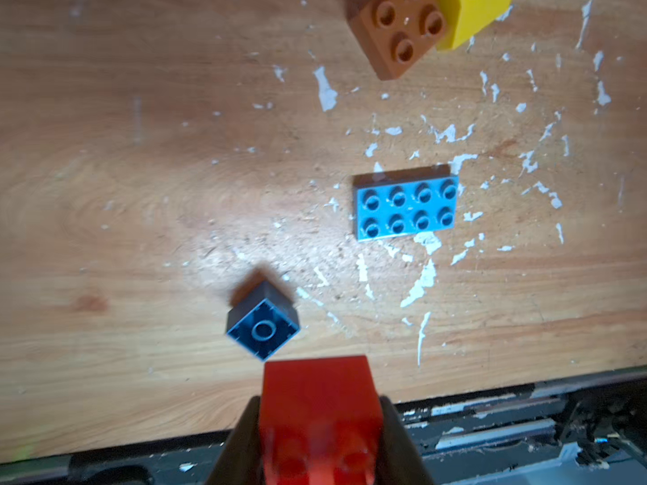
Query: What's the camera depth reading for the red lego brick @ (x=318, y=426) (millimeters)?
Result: 77
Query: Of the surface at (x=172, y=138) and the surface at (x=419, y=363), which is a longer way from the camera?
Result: surface at (x=419, y=363)
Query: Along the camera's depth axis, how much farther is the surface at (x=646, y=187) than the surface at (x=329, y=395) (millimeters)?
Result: 145
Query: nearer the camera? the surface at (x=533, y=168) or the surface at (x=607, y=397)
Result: surface at (x=533, y=168)
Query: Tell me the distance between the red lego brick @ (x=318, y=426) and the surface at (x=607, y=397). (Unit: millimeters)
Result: 401
